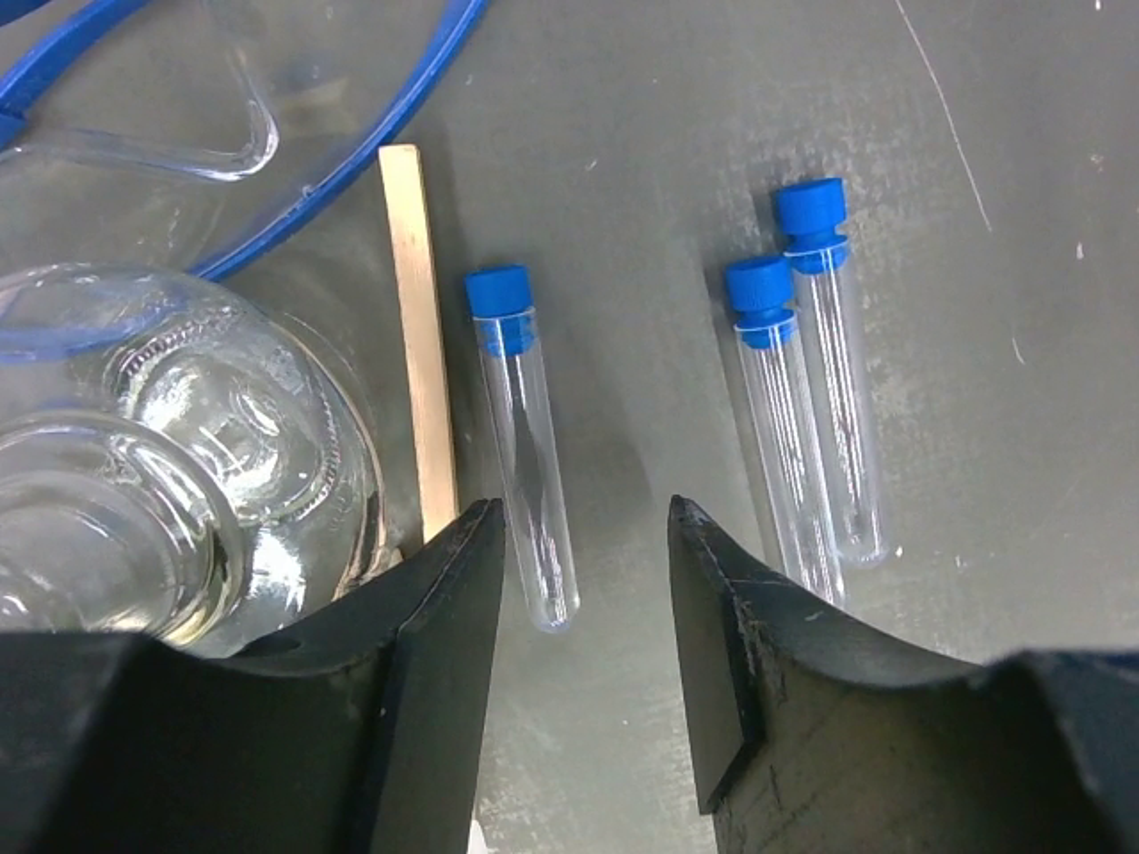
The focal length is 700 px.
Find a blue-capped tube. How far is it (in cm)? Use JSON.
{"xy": [500, 298], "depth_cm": 13.9}
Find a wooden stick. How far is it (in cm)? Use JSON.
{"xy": [401, 169], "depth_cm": 12.8}
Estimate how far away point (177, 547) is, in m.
0.095
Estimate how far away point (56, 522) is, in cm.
8.5
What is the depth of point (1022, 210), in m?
0.147
